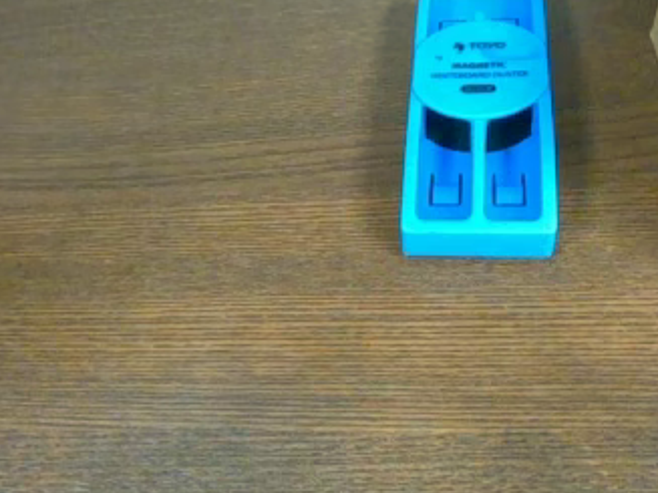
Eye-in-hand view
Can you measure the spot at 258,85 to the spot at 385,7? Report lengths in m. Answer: 0.076 m.
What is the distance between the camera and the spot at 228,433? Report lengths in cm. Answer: 21.1 cm.
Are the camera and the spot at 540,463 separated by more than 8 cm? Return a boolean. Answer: True
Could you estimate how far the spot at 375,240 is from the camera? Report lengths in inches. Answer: 9.7 in.
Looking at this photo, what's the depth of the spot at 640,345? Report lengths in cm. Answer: 20.5 cm.
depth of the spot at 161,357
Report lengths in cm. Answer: 23.2 cm.
